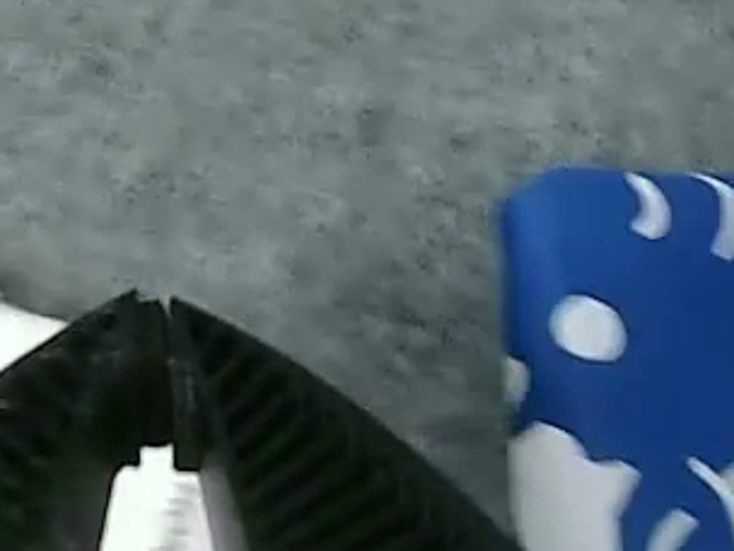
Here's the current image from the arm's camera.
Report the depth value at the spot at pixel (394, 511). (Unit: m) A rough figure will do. 0.10m
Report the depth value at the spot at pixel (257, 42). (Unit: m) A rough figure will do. 0.20m
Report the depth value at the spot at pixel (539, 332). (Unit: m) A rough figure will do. 0.17m
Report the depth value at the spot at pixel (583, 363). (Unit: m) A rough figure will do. 0.17m
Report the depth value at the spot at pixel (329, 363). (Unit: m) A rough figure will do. 0.19m
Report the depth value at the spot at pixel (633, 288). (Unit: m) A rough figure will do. 0.18m
